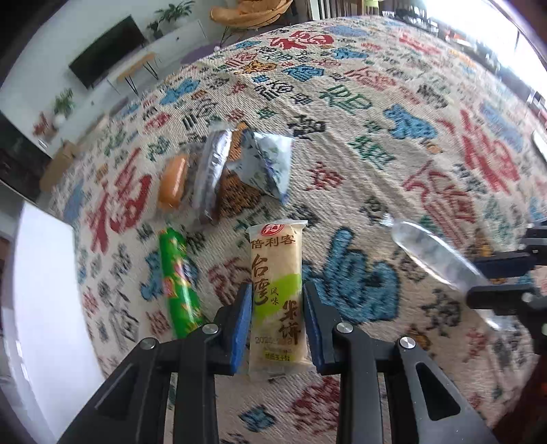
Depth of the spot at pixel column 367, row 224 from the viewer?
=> 0.136 m
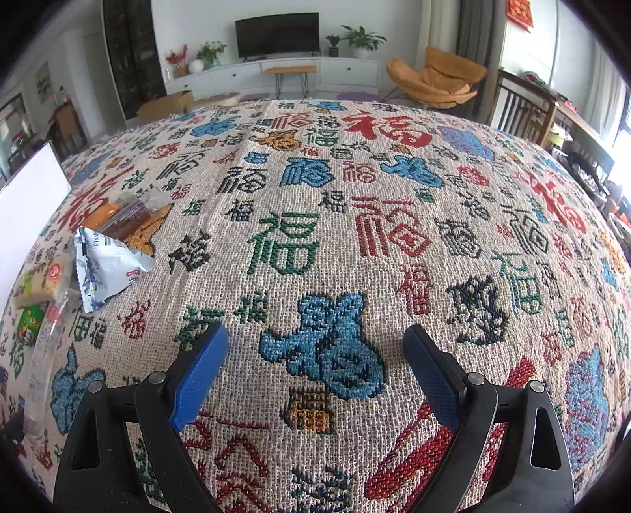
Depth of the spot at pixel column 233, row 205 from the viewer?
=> 0.175 m
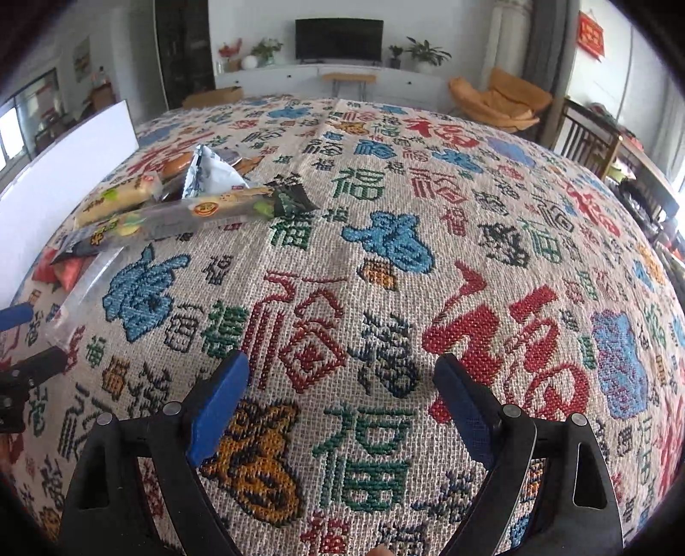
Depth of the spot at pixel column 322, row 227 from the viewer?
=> 0.175 m
